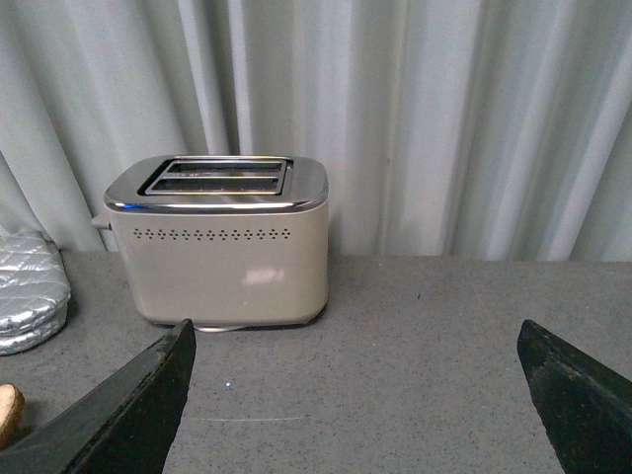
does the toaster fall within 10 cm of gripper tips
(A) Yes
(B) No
B
